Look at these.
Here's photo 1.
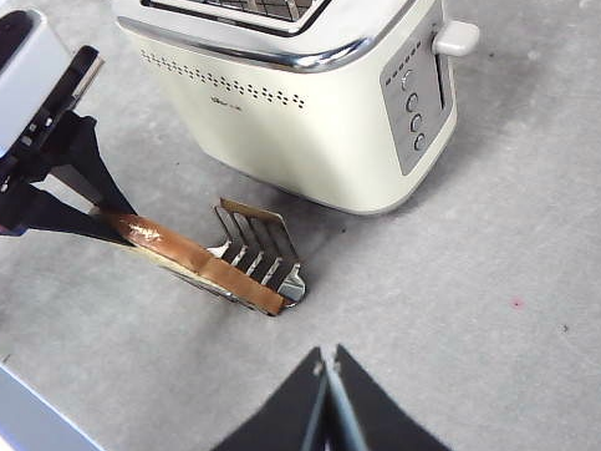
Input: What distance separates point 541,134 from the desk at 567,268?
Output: 13.2 centimetres
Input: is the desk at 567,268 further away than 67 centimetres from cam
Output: no
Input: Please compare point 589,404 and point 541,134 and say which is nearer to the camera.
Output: point 589,404
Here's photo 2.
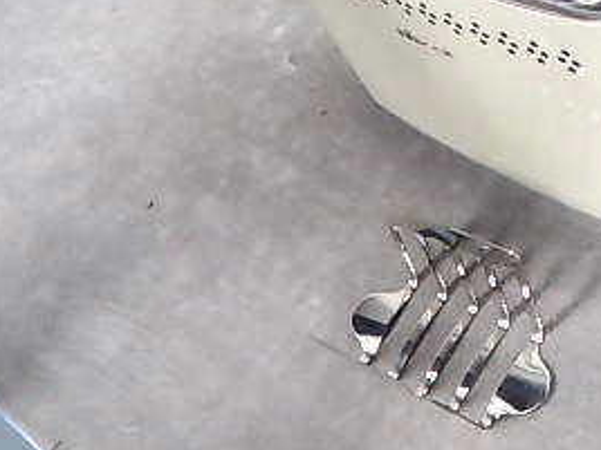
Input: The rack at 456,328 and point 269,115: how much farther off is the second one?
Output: by 12.8 centimetres
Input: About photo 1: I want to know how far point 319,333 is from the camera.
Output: It's 43.6 centimetres away.
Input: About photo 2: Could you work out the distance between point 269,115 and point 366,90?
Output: Around 6.2 centimetres.
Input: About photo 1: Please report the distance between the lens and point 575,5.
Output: It's 55.2 centimetres away.
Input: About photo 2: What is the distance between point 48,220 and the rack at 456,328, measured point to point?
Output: I'd say 29.3 centimetres.
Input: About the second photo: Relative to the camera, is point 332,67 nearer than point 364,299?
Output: no
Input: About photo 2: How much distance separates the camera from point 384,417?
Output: About 47.7 centimetres from the camera.
